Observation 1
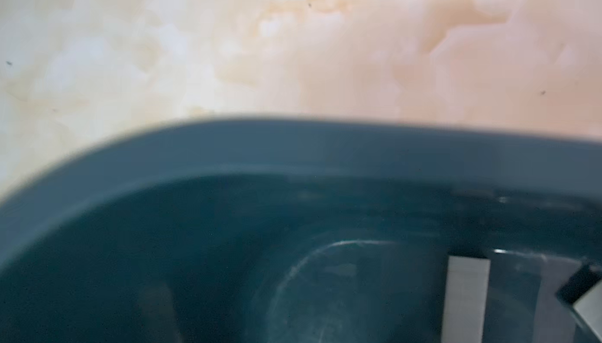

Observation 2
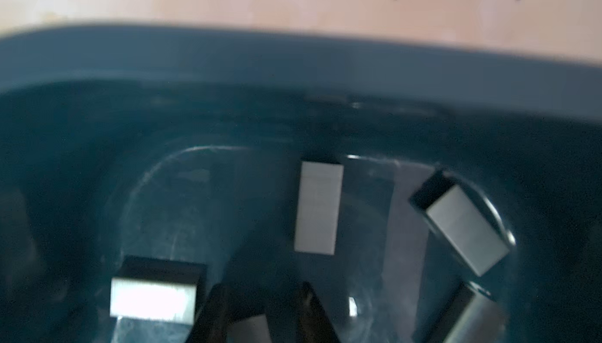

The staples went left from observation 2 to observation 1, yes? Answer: no
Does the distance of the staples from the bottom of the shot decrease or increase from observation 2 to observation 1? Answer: decrease
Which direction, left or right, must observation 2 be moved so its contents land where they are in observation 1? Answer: right
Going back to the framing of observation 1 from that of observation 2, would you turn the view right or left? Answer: left
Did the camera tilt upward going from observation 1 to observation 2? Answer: no
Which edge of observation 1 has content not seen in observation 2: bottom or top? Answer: top
